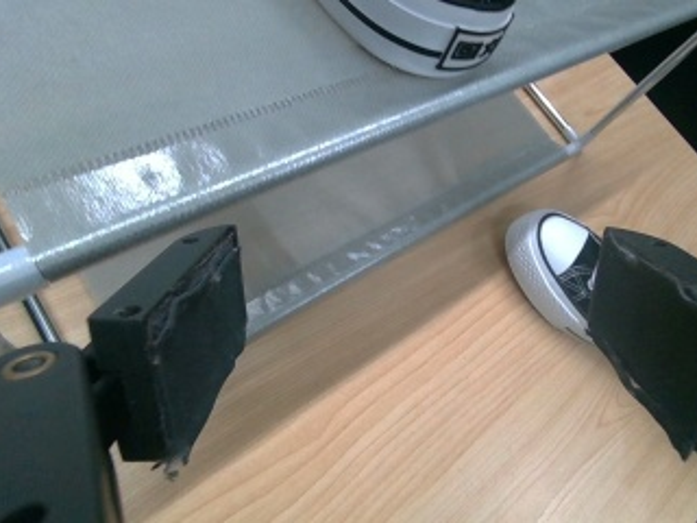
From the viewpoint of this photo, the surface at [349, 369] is 32.5 cm away.
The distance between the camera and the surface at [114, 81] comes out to 14.9 cm.
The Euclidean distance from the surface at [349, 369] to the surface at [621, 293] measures 25.2 cm.
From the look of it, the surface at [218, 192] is 13.7 cm from the camera.
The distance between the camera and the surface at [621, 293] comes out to 8.8 cm.
